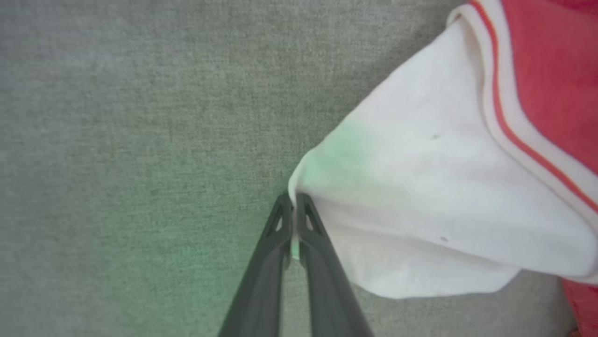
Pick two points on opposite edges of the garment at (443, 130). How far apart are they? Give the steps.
Physical size ≈ 12.1 cm
Opposite edges: (443, 32), (443, 295)
Size in pixels = 295 - 32 = 263 px
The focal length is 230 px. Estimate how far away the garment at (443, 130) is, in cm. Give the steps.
Depth = focal length · physical size / size in pixels = 230 · 12.1 / 263 = 10.6 cm
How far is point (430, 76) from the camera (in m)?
0.088
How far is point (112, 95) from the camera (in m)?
0.082
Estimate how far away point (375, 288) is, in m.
0.110
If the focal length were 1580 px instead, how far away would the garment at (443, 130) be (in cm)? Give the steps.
Depth = focal length · physical size / size in pixels = 1580 · 12.1 / 263 = 72.7 cm
